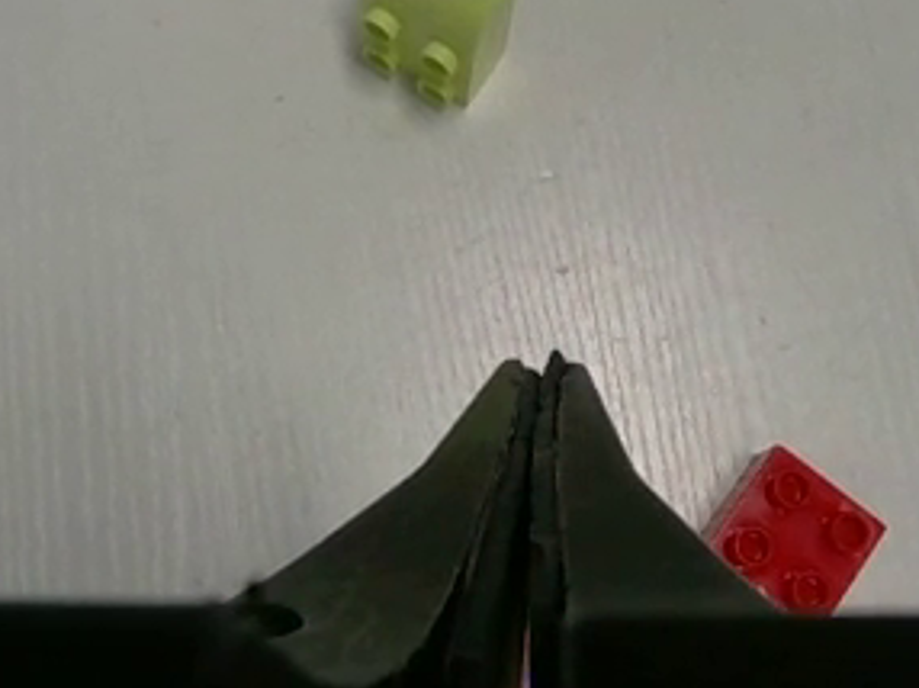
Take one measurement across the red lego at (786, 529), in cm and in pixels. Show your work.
Physical size ≈ 3.3 cm
Opposite edges: (734, 490), (852, 579)
Size in pixels = √((852 − 734)² + (579 − 490)²) = 148 px
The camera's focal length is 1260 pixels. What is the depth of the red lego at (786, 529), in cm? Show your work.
Distance from the camera = focal length × physical size / size in pixels = 1260 × 3.3 / 148 = 28.1 cm
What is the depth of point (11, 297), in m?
0.291
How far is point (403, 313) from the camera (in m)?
0.304
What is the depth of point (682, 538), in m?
0.094
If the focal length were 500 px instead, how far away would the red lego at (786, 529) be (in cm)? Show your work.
Distance from the camera = focal length × physical size / size in pixels = 500 × 3.3 / 148 = 11.1 cm
